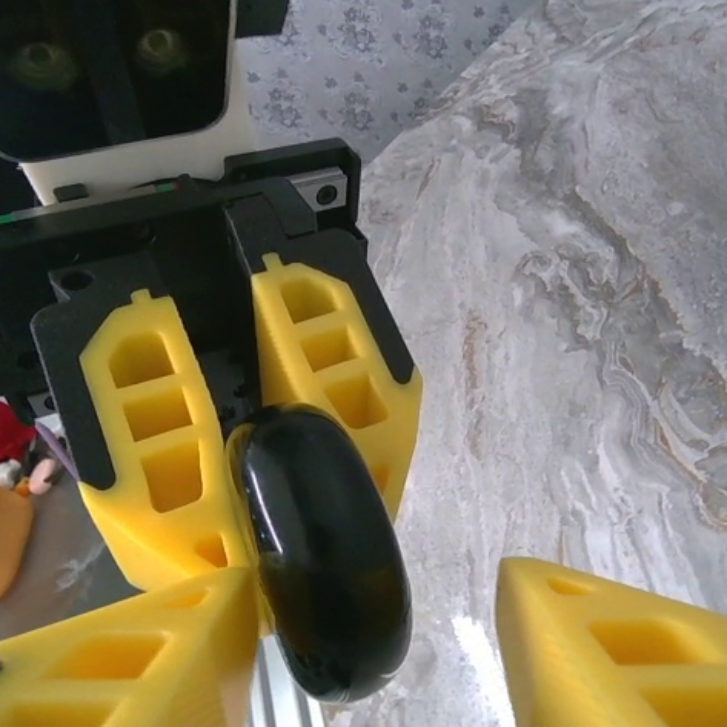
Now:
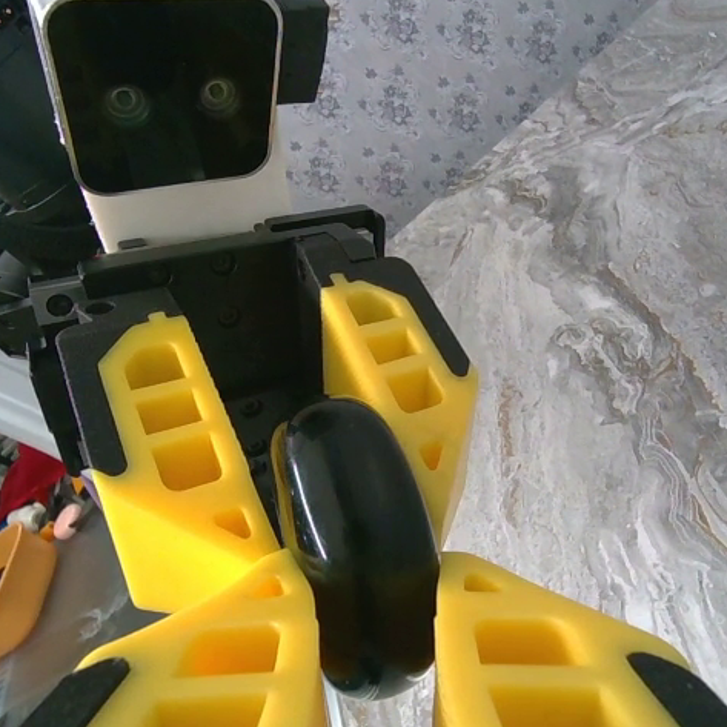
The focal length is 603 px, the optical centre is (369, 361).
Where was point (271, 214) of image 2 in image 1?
moved
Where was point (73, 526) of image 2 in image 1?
[47, 481]
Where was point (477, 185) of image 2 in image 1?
[444, 113]
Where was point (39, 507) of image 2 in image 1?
[14, 464]
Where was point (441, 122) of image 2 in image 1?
[407, 47]
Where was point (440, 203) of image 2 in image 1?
[407, 135]
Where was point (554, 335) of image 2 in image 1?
[519, 264]
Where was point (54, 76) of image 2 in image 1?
moved
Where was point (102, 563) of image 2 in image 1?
[77, 515]
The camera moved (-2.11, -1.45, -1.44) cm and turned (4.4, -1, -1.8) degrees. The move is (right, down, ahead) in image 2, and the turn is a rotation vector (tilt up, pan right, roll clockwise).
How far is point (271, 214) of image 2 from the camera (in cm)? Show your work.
Match in image 1: it moved, so can't triangulate
Estimated depth ≈ 16.9 cm
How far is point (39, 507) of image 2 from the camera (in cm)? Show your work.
Match in image 1: (14, 464)
Lens distortion: small
Without the rotation = (14, 464) rotated by (-4.4, 1, 1.8) degrees = (19, 500)
Shift in x = 19 - 39 = -20 px
Pixels from centre = 19 - 369 = -350 px
Depth = (focal length · move right - pixels from centre · move ahead) / shift = (603 · (-2.11) - (-350) · (-1.44)) / (-20) = (-1272.33 - 504) / (-20) = -1776.33 / (-20) = 88.8 cm
